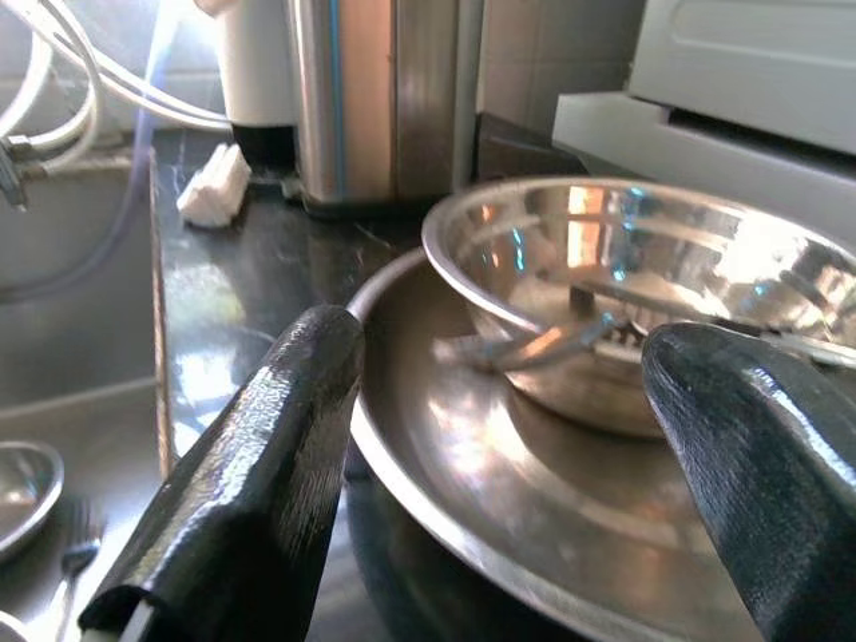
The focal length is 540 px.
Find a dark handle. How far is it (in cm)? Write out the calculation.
Position in the image: (759, 427)
Edge pixels: (749, 337), (749, 610)
Size in pixels = 610 - 337 = 273 px
Actual size ≈ 3.8 cm
Distance = focal length · actual size / size in pixels = 540 · 3.8 / 273 = 7.5 cm
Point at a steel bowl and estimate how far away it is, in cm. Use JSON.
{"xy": [542, 253], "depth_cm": 22.5}
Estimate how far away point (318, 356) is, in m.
0.081
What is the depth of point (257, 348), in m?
0.216
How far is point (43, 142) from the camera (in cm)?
33.8
